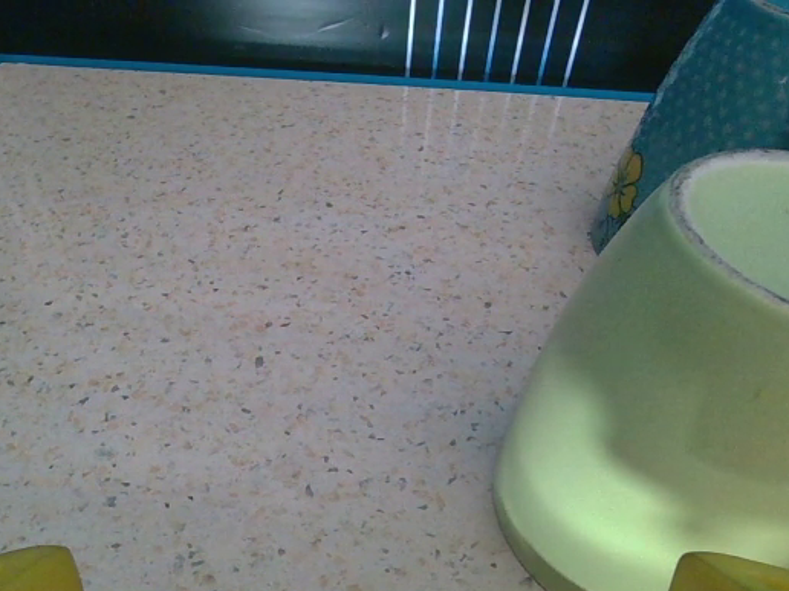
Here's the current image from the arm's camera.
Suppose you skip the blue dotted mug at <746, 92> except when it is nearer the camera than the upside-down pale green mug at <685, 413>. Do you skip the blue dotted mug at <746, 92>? yes
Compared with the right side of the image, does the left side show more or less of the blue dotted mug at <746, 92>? less
